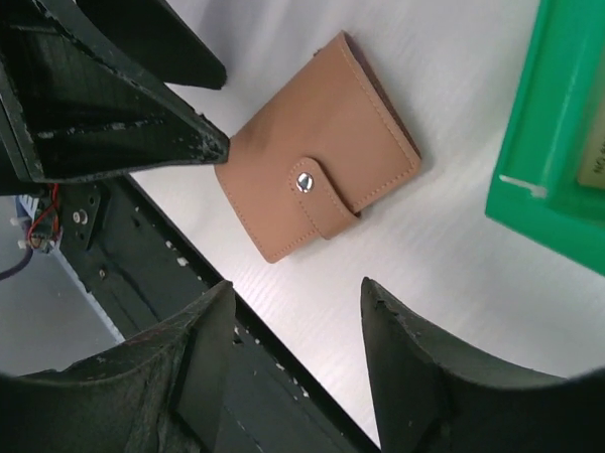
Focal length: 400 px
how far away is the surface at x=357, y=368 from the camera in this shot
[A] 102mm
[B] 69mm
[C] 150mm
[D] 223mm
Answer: D
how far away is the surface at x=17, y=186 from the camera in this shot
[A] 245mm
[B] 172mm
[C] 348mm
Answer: C
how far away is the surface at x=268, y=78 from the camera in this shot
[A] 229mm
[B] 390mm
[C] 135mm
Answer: A
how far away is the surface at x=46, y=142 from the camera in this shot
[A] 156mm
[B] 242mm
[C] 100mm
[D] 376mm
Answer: A
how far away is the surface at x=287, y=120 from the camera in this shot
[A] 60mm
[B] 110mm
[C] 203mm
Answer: C
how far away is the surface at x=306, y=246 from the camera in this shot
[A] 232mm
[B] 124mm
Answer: A
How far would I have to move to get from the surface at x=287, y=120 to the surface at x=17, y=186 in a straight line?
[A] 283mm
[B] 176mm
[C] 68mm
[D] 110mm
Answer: A
